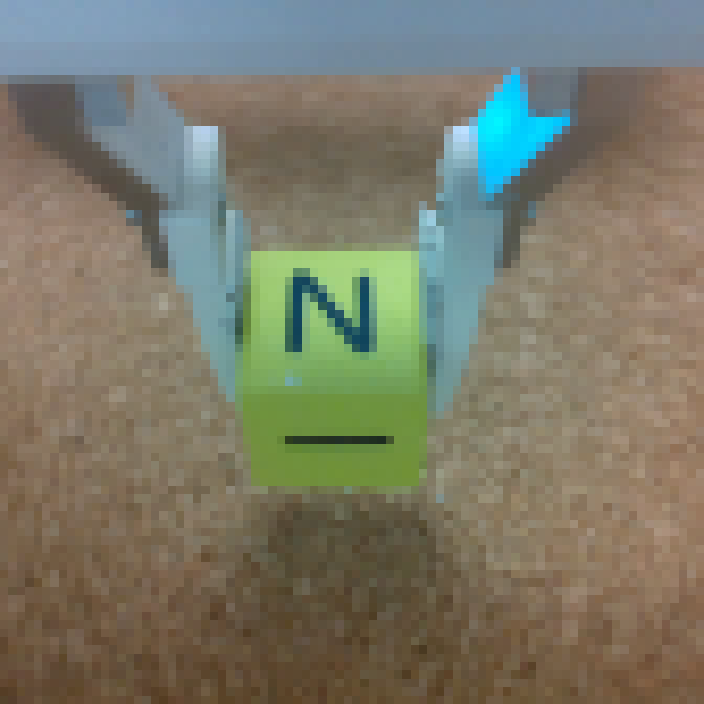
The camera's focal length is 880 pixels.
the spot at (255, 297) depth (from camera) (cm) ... 17.8
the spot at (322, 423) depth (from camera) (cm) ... 17.9
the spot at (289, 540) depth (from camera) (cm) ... 21.8
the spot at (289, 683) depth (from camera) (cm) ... 19.6
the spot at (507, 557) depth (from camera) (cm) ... 21.4
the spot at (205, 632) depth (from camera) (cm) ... 20.4
